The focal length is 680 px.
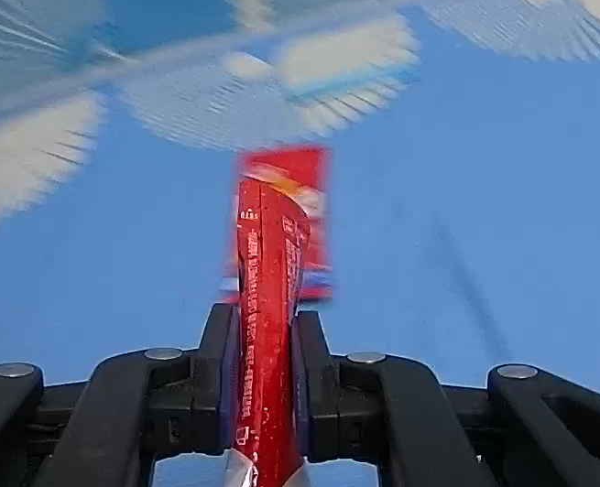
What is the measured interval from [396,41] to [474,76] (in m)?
0.09

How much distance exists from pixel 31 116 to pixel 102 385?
23.39 inches

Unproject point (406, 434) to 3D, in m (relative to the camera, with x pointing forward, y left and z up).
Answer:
(0.078, -0.013, -0.023)

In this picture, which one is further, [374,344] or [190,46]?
[190,46]

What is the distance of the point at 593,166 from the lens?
0.45 m

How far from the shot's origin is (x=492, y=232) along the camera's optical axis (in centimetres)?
42.5

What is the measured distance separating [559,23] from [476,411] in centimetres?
59.1

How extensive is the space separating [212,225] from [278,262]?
34.5 centimetres

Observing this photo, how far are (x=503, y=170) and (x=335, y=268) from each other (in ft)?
0.46

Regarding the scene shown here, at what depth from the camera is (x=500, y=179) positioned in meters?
0.46

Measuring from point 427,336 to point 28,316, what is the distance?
0.27 metres

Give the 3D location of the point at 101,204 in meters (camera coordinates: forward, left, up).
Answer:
(0.525, 0.156, 0.029)

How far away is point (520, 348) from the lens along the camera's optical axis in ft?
1.18

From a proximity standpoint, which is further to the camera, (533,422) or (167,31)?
(167,31)

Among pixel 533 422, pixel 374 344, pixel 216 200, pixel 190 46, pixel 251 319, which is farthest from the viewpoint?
pixel 190 46

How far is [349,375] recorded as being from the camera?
10.3cm

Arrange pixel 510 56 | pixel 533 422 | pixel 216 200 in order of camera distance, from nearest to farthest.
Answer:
pixel 533 422
pixel 216 200
pixel 510 56

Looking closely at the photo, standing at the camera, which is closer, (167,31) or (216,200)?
(216,200)

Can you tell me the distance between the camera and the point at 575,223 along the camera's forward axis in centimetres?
41.6

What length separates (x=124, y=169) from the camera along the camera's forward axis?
1.813ft

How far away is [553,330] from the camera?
1.186 ft

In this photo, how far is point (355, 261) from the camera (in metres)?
0.43

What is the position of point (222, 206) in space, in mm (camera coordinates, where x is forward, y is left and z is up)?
(495, 56, 27)
